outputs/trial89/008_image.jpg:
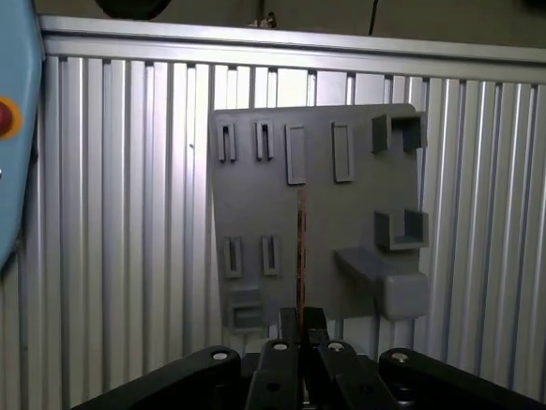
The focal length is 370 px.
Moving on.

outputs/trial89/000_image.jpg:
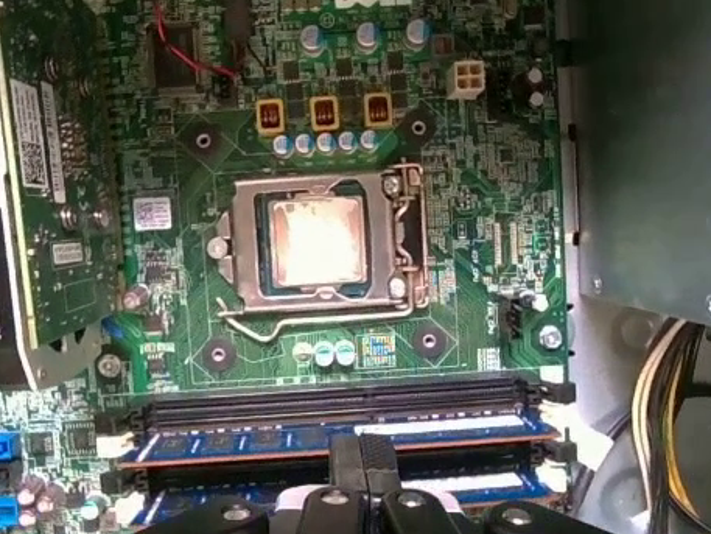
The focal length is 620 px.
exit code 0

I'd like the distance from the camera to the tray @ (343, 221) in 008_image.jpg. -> Maybe 14.7 inches.
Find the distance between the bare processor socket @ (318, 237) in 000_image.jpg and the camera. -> Roughly 8.3 inches from the viewpoint.
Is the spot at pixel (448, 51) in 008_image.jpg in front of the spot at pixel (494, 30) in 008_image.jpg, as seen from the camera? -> yes
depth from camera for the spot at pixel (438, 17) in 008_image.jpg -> I'd estimate 47.4 inches.
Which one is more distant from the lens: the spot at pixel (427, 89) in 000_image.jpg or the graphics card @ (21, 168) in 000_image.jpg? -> I'd go with the spot at pixel (427, 89) in 000_image.jpg.
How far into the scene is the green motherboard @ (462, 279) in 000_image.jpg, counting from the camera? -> It's roughly 8.7 inches from the lens.
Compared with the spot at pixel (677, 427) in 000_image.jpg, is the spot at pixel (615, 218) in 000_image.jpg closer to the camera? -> yes
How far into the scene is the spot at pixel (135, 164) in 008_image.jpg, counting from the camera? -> 14.1 inches or so.
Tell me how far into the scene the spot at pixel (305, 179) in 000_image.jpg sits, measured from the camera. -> Roughly 8.3 inches.
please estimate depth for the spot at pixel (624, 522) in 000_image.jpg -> That's 9.7 inches.
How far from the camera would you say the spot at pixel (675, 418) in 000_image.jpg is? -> It's about 9.5 inches away.
